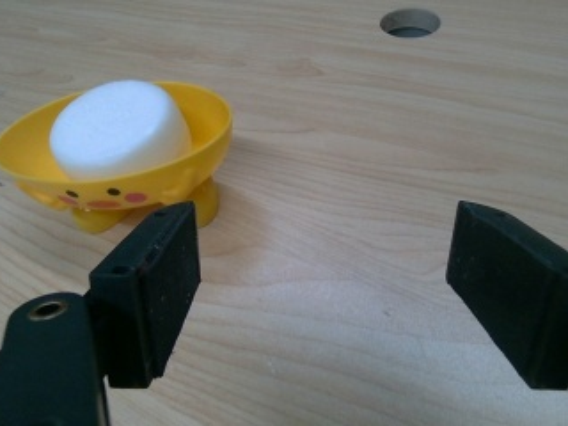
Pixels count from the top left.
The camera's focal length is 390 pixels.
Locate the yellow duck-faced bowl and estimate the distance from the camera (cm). (32, 167), 20.9 cm
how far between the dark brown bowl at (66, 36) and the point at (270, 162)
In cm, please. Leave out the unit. can't see any dark brown bowl
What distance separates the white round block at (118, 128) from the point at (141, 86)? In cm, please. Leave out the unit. 3.2
